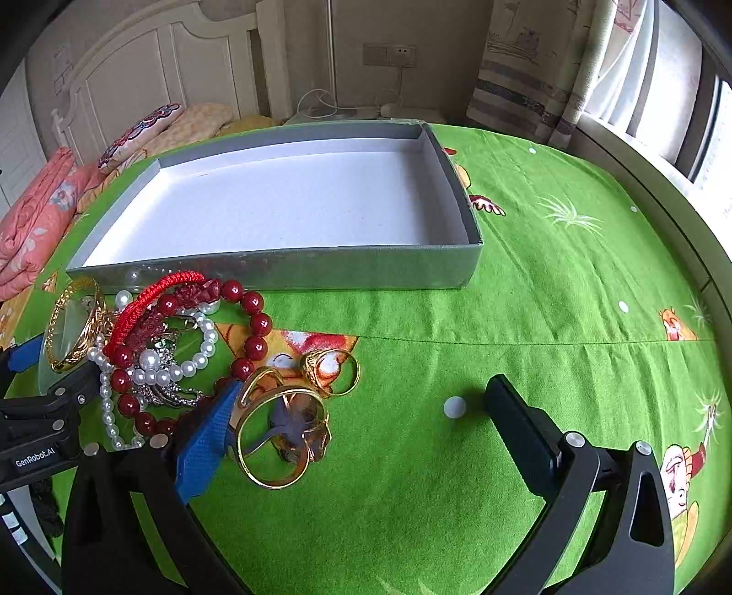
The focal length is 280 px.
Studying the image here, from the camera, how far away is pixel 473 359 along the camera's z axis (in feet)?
0.38

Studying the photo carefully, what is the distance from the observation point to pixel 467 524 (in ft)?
0.25

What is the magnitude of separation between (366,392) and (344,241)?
0.09 meters

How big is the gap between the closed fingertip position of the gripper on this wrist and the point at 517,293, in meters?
0.09

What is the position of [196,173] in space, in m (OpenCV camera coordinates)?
(-0.174, -0.132, 0.224)

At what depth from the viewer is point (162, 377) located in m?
0.10

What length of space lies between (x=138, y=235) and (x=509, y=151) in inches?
14.69

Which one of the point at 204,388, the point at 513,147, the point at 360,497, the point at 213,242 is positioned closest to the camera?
the point at 360,497

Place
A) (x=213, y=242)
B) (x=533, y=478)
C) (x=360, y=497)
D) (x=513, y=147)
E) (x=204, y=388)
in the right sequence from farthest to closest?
1. (x=513, y=147)
2. (x=213, y=242)
3. (x=204, y=388)
4. (x=360, y=497)
5. (x=533, y=478)

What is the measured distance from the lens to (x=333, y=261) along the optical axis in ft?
0.40

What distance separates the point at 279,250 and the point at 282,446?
80mm

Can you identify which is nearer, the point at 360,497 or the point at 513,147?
the point at 360,497

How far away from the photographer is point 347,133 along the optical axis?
0.694 ft

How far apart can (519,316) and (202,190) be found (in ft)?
0.85

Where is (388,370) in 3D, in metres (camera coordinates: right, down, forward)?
(0.008, 0.027, 0.114)

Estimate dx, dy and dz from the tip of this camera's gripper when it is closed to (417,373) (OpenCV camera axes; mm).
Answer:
(19, -8, -16)

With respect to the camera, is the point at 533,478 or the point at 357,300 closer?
the point at 533,478

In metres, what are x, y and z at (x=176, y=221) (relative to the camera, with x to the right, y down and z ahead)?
(-0.153, -0.066, 0.181)

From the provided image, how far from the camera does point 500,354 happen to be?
0.385 feet

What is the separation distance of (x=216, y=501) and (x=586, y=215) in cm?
31.6

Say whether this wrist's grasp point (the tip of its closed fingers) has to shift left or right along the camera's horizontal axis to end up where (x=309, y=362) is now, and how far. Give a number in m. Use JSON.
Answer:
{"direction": "left", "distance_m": 0.025}

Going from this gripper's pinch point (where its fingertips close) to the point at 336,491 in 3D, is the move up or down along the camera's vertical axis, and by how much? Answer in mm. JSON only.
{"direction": "down", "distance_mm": 32}

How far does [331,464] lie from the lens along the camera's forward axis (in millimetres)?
92

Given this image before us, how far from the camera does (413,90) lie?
2.394 ft

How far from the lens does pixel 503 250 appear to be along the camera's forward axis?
15.5 centimetres

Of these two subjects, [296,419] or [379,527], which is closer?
[379,527]

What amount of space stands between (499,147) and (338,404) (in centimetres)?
30.2
